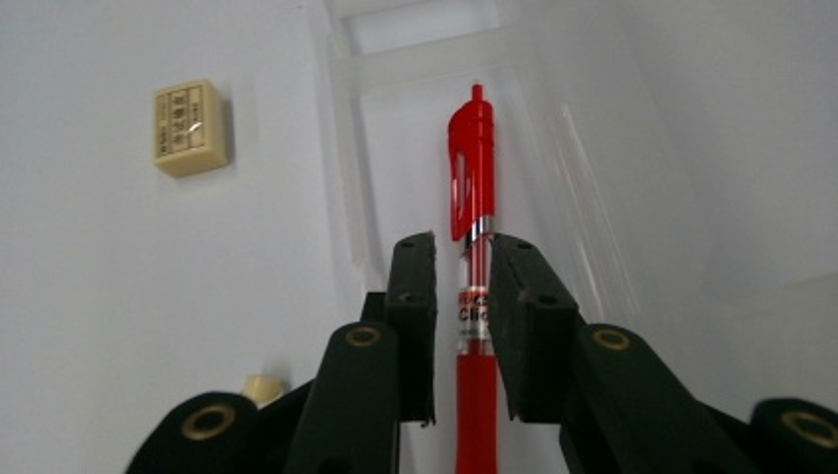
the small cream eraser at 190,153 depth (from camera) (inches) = 6
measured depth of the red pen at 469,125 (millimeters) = 135
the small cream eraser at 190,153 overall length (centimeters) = 3
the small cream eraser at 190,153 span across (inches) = 1
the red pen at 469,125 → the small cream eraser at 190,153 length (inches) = 4
